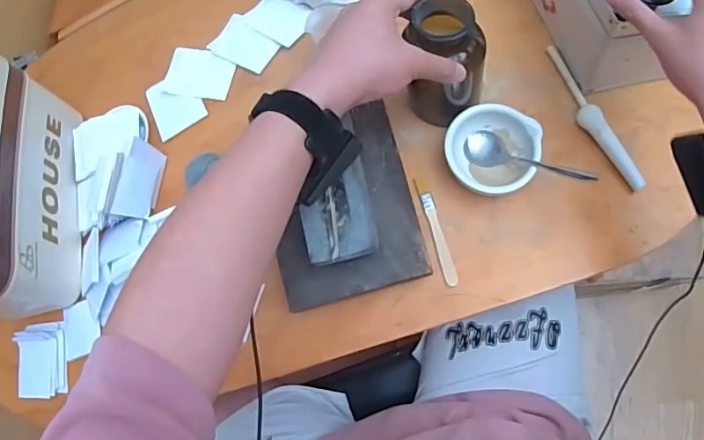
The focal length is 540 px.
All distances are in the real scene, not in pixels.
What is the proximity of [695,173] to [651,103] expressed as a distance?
0.695 feet

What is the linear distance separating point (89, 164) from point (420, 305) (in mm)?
429

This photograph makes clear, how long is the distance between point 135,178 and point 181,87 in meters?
0.14

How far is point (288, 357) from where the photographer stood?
0.55 meters

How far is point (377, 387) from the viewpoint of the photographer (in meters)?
0.73

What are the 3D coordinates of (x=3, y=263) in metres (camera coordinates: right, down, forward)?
(-0.362, 0.027, 0.476)

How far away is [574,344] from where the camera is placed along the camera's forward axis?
61.6 cm

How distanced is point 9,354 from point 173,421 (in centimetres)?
48.9

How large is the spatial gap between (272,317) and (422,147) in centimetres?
24.2

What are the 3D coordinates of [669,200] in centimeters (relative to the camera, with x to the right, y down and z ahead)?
(34.7, -3.5, 52.4)

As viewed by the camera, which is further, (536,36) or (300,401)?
(300,401)

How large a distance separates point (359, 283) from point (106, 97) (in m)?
0.44

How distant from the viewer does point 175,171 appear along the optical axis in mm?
628

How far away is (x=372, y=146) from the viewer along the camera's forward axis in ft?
1.82

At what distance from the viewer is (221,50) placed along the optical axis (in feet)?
2.15

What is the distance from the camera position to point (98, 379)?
0.914 feet

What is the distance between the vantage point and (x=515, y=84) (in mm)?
590

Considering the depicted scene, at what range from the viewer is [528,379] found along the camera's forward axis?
58.0cm

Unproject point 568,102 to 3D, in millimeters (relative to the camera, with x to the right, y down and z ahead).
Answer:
(241, -142, 572)
